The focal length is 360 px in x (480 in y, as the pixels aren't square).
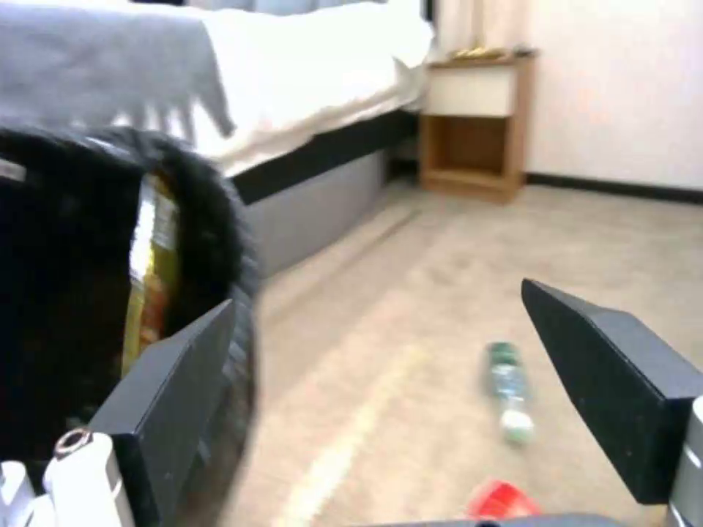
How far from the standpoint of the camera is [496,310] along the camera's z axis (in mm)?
904

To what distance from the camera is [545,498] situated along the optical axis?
1.687ft

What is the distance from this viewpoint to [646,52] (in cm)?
138.4

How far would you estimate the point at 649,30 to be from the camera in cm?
136.3

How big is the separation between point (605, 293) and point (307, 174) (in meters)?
0.883

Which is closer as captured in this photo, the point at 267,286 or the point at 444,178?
the point at 267,286

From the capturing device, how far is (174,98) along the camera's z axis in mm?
739

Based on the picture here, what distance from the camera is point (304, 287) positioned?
41.20 inches

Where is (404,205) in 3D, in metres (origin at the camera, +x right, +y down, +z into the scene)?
(0.233, -0.179, 1.591)

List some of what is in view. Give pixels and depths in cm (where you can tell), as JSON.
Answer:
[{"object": "yellow-brown snack wrapper", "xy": [150, 271]}, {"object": "red-and-white packet", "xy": [502, 501], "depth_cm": 47.3}, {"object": "clear green-labelled bottle", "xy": [507, 391]}]

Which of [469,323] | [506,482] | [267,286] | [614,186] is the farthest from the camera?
[614,186]

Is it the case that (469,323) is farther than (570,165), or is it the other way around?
(570,165)

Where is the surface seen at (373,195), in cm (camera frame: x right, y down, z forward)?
(9.4, -21.1, 158.0)

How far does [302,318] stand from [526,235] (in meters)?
0.838

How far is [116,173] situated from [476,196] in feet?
4.959

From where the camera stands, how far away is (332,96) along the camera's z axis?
3.653 feet

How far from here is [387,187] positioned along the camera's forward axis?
1806mm

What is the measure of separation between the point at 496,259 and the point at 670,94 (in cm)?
93.4
